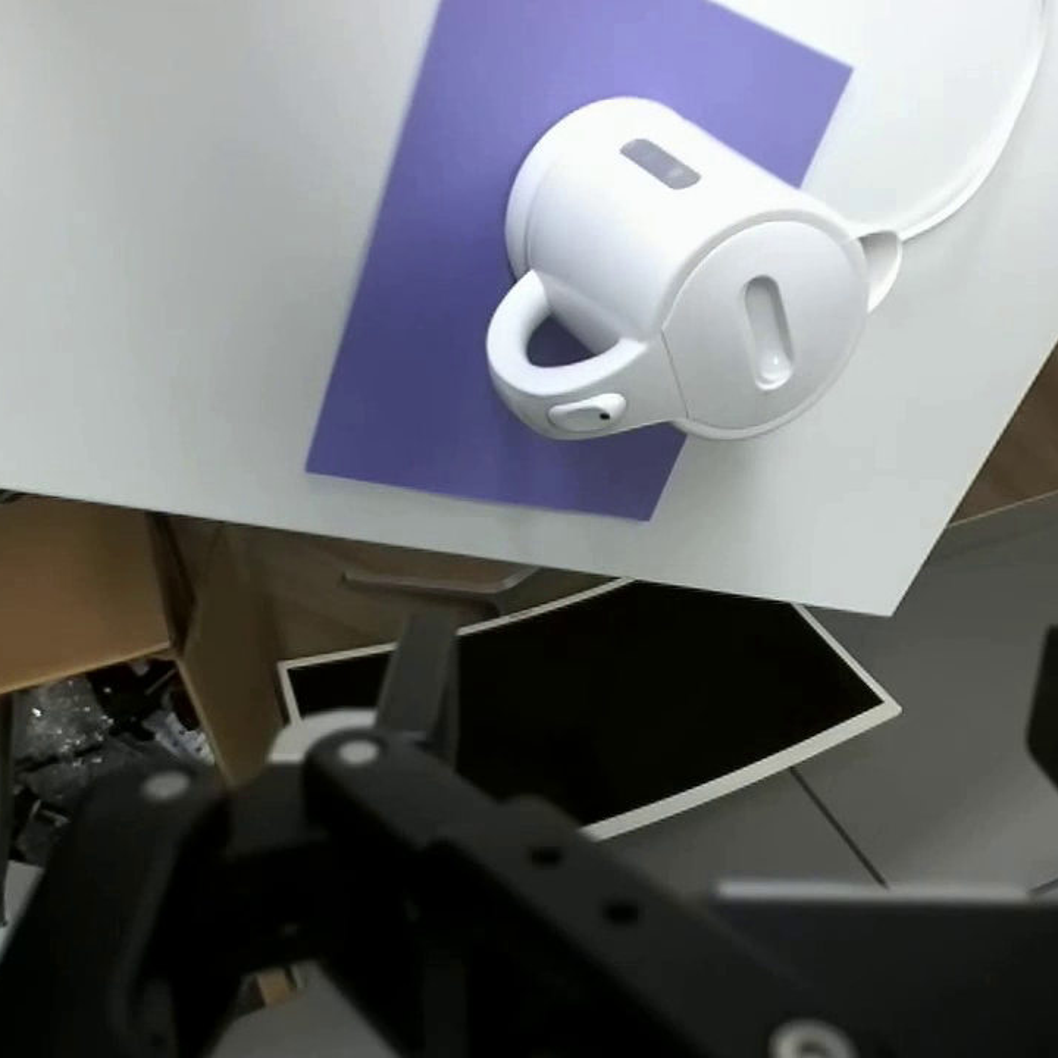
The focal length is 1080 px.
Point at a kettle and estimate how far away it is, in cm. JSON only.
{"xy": [617, 221], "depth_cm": 51.8}
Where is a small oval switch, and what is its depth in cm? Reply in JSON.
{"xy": [587, 412], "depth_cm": 50.8}
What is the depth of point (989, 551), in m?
1.941
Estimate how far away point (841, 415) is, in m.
0.799
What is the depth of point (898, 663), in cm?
169.4
